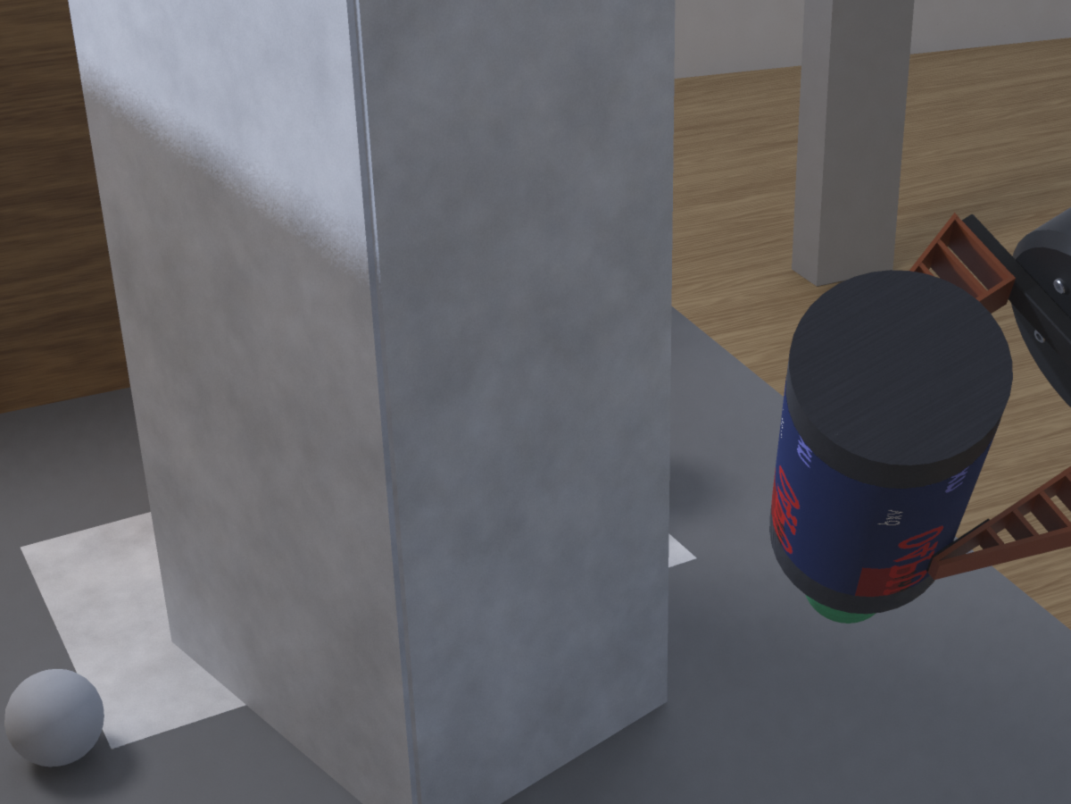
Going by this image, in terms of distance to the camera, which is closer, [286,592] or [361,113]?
[361,113]

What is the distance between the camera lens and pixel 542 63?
0.767m

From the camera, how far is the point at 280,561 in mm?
916

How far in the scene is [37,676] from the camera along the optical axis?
0.963 metres

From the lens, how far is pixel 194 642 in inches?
41.51

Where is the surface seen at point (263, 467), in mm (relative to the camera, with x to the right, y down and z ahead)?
(-148, 36, 893)

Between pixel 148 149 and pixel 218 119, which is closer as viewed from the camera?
pixel 218 119

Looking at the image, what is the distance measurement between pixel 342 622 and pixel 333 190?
0.836ft

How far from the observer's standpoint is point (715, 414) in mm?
1342

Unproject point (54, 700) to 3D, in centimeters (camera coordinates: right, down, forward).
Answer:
(-27.8, 17.3, 94.9)

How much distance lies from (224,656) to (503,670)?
0.217 meters

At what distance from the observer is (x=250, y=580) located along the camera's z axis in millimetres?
956

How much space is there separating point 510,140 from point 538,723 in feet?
1.138

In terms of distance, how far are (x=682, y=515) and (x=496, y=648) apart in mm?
347

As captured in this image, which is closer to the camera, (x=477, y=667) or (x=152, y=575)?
(x=477, y=667)

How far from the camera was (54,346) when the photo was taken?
144.9cm

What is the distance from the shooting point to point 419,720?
0.865m
